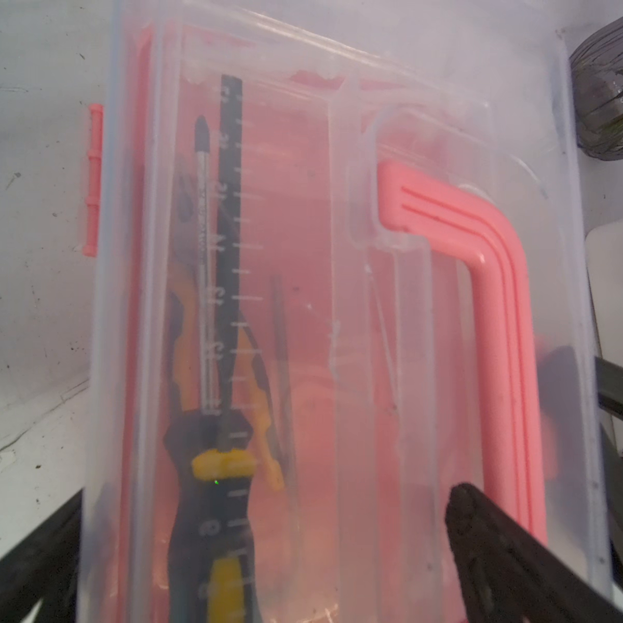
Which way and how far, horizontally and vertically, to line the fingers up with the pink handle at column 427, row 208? Correction is 3.9 cm to the right and 6.7 cm up.
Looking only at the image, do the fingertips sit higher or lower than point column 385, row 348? In the image, the fingertips appear lower than point column 385, row 348.
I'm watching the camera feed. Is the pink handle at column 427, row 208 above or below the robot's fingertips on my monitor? In the camera image, the pink handle at column 427, row 208 is above the robot's fingertips.
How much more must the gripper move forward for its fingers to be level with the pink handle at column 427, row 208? Still 3.5 cm.
